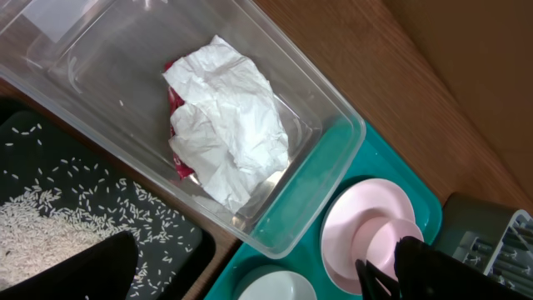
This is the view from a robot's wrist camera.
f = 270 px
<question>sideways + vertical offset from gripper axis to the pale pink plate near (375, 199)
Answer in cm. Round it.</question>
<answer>right 18 cm; down 19 cm</answer>
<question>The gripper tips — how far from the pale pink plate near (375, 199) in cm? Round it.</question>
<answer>39 cm</answer>
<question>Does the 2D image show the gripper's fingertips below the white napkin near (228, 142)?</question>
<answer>yes</answer>
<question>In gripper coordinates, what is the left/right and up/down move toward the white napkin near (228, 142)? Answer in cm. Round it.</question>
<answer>left 4 cm; down 5 cm</answer>
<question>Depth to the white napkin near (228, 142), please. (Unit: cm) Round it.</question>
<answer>30 cm</answer>
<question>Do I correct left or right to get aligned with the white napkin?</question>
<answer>left</answer>
